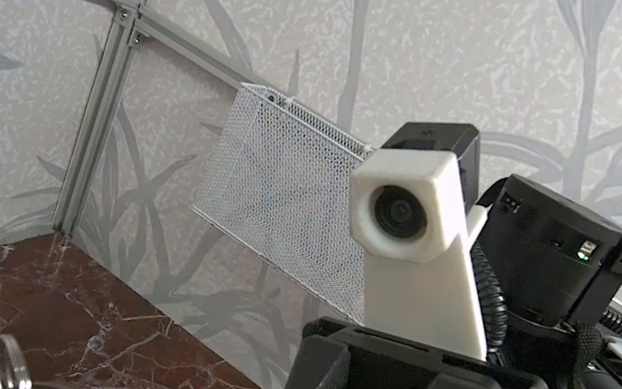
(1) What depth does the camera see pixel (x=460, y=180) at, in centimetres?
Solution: 16.4 centimetres
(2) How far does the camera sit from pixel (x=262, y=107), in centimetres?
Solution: 68.7 centimetres
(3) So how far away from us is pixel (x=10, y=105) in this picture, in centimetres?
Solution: 66.9 centimetres
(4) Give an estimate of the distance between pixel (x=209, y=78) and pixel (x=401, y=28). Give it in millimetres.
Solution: 291 millimetres
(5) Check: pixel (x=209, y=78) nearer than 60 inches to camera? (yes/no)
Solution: yes
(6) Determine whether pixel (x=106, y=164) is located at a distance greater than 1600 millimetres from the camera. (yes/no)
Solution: no
